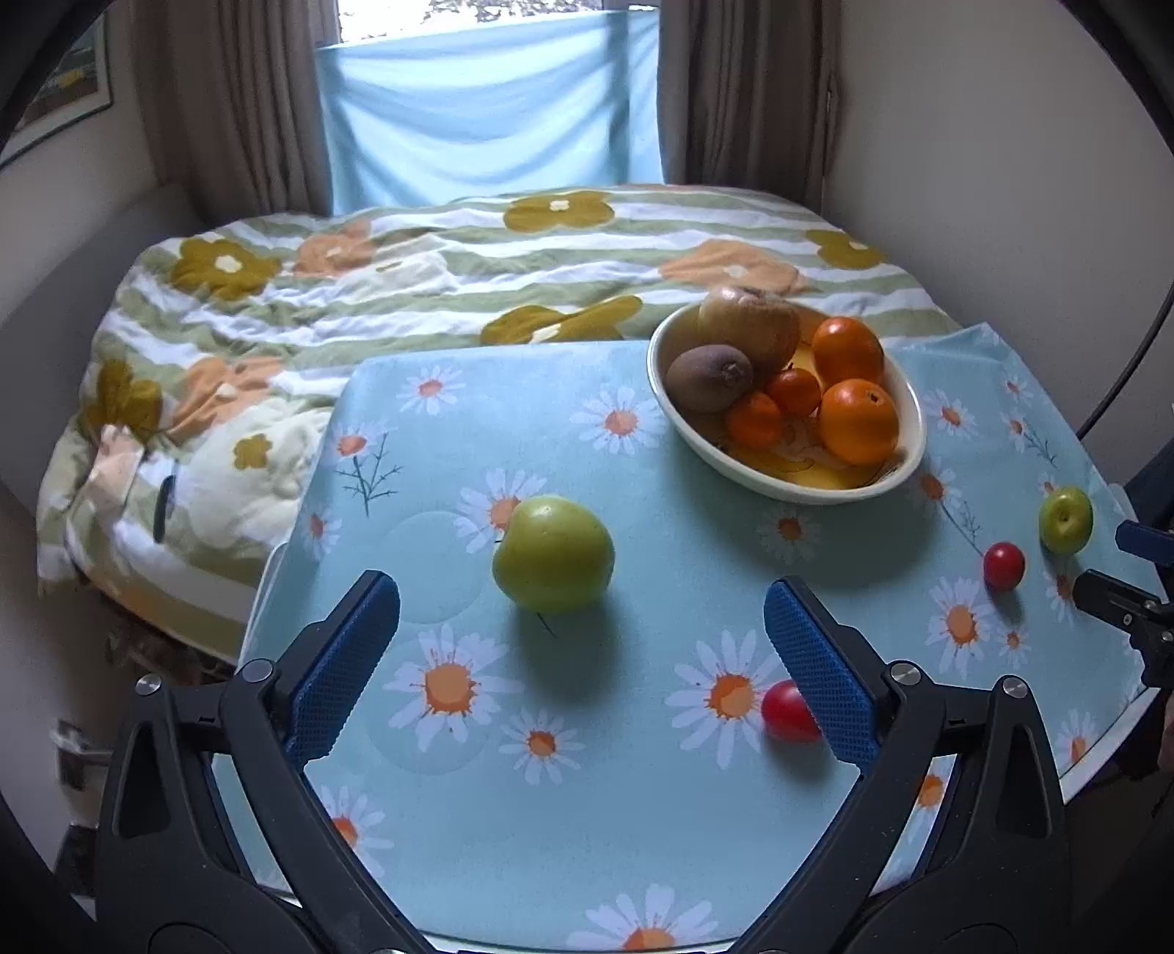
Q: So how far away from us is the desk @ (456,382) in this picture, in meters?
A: Roughly 0.331 m.
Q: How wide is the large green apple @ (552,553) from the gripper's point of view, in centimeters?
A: Best guess: 5.2 cm.
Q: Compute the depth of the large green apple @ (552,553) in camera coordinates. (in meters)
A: 0.185 m from the camera.
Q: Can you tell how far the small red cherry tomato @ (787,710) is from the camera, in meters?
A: 0.154 m from the camera.
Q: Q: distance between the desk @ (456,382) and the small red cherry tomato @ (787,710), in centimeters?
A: Estimated: 30.2 cm.
